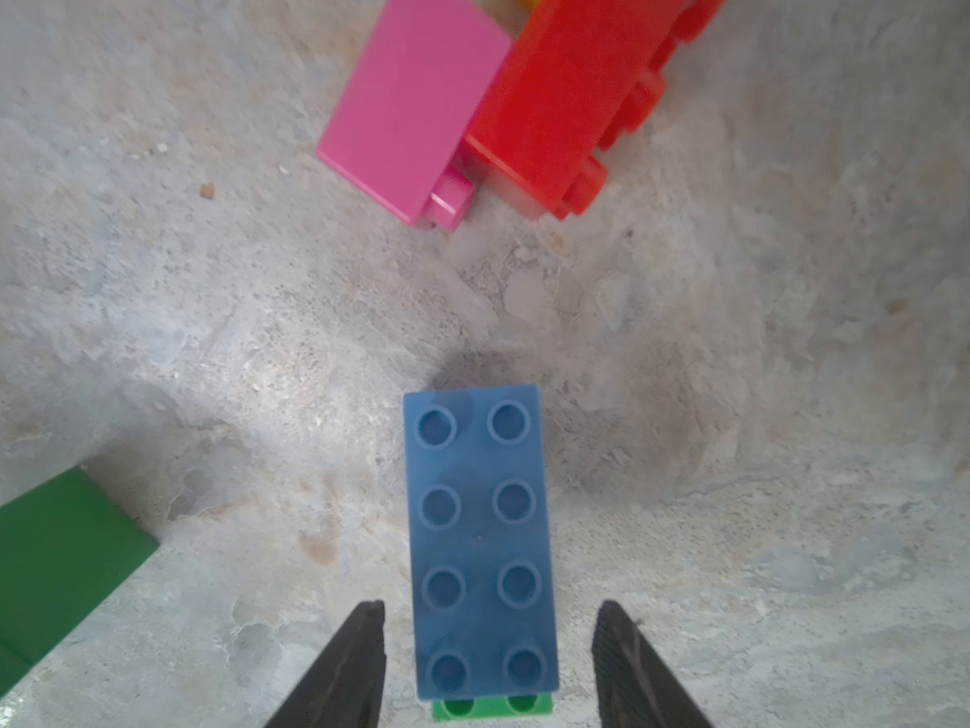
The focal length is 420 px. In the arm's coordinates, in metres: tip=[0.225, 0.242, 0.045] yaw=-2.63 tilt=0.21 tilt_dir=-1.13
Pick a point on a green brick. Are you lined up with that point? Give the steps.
Green brick: pixel (517, 704)
Spot straight below the gripper: (489, 617)
Gap right in the picture ≈ 0.007 m
Gap up in the picture ≈ -0.016 m
Picture right, in the arm's axes = (cos(yaw), sin(yaw)) = (cos(-2.63), sin(-2.63)) = (-0.872, -0.490)
Picture up, in the arm's axes = (-sin(yaw), cos(yaw)) = (0.490, -0.872)
Move = gap right × picture right + gap up × picture up = 0.007 × (-0.872, -0.490) + (-0.016) × (0.490, -0.872) = (-0.014, 0.011) m
Target = tip + move = (0.225, 0.242) + (-0.014, 0.011) = (0.211, 0.253) m
Distance to move = √((-0.014)² + 0.011²) = 0.018 m
Lined up (within 0.02 m)? 0.018 < 0.02, so yes
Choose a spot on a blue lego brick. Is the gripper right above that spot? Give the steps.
Blue lego brick: pixel (485, 624)
Spot straight below the gripper: (489, 617)
Gap right in the picture ≈ -0.001 m
Gap up in the picture ≈ 0.005 m
Picture right, in the arm's axes = (cos(yaw), sin(yaw)) = (cos(-2.63), sin(-2.63)) = (-0.872, -0.490)
Picture up, in the arm's axes = (-sin(yaw), cos(yaw)) = (0.490, -0.872)
Move = gap right × picture right + gap up × picture up = -0.001 × (-0.872, -0.490) + 0.005 × (0.490, -0.872) = (0.003, -0.004) m
Target = tip + move = (0.225, 0.242) + (0.003, -0.004) = (0.228, 0.238) m
Distance to move = √(0.003² + (-0.004)²) = 0.005 m
Lined up (within 0.02 m)? 0.005 < 0.02, so yes
